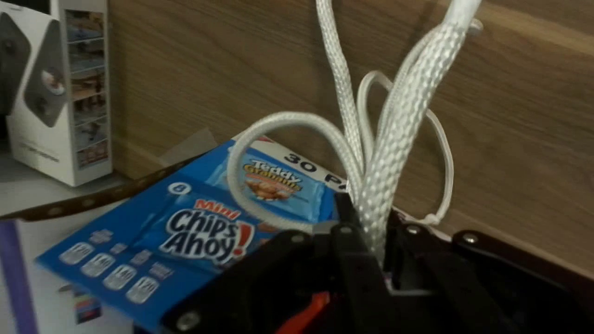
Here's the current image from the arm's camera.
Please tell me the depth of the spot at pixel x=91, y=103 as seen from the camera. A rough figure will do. 16 inches
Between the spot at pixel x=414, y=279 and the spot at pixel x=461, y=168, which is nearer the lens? the spot at pixel x=414, y=279
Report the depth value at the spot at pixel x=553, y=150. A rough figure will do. 11 inches
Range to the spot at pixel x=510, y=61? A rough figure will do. 10 inches
